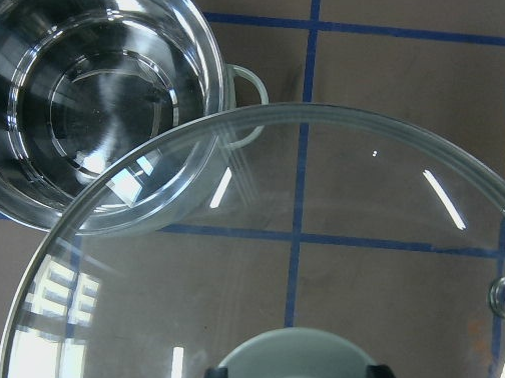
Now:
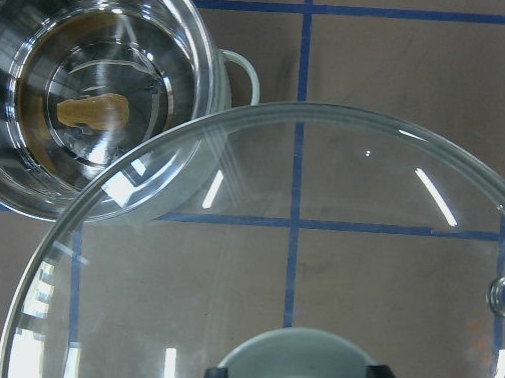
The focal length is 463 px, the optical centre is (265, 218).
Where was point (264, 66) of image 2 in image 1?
[270, 81]
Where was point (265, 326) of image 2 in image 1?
hidden
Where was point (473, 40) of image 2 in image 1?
[475, 61]
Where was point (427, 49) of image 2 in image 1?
[430, 68]
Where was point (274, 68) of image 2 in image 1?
[279, 82]
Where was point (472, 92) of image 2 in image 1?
[473, 112]
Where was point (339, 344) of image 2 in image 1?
moved
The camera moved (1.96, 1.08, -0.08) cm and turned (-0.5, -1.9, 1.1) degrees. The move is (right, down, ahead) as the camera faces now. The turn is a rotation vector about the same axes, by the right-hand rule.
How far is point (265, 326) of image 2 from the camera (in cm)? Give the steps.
Same point in image 1: hidden, so can't triangulate
Estimated depth ~ 49.4 cm
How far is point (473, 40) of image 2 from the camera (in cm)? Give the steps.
Same point in image 1: (475, 61)
Lens distortion: small
Corrected for the turn = (475, 61) rotated by (0.5, 1.9, -1.1) degrees = (491, 50)
Parallax in x = 491 - 473 = 18 px
Pixels from centre = 491 - 265 = 226 px
Depth = (focal length * move right - pixels from centre * move ahead) / parallax = (463 * 1.96 - 226 * (-0.08)) / 18 = (907.48 - (-18.08)) / 18 = 925.56 / 18 = 51.4 cm
